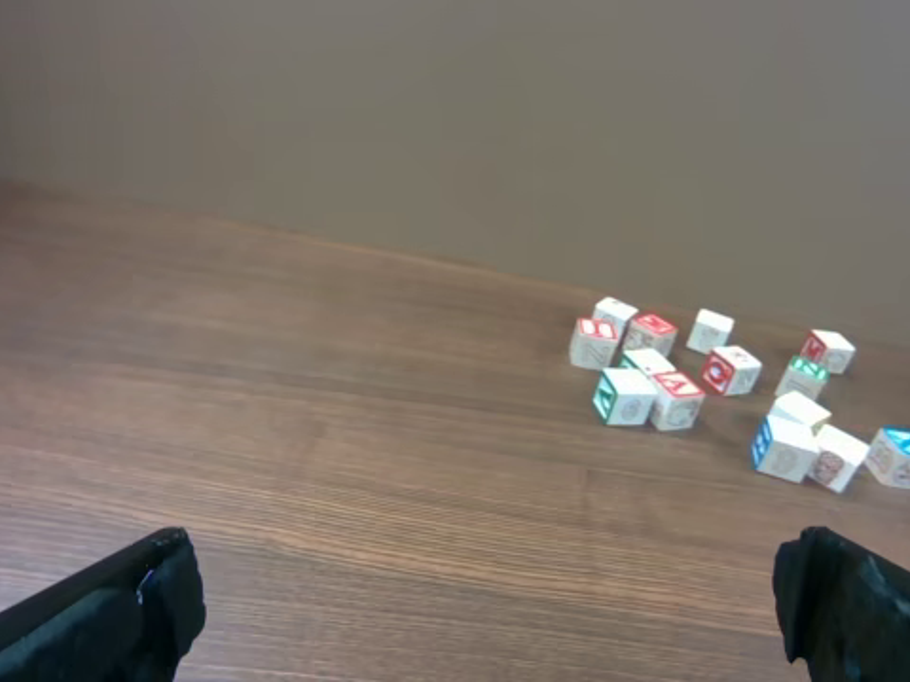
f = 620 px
### The gripper needs to line up with the pale cube near (785, 451); what side-to-side move does that take? A rough figure will do.
Right by 0.19 metres.

### Determine if the baseball cube near (903, 461) is positioned left of the end effector.
No.

### What distance separates the baseball cube near (903, 461) from the camera? A rough figure will do.
About 0.42 metres.

### Forward distance along the gripper's pointing direction, fingertips to the pale cube near (785, 451)? A rough figure will do.
About 0.26 metres.

